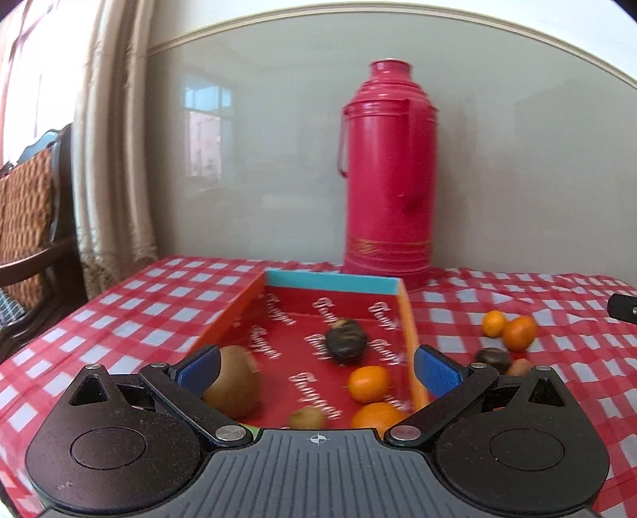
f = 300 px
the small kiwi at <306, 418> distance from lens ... 187 mm
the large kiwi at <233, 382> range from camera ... 194 mm
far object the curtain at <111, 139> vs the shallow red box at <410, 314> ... the curtain
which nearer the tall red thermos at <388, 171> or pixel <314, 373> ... pixel <314, 373>
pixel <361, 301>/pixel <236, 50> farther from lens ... pixel <236, 50>
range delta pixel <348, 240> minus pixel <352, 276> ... 122 mm
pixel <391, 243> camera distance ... 419 mm
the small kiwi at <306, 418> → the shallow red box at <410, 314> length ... 130 mm
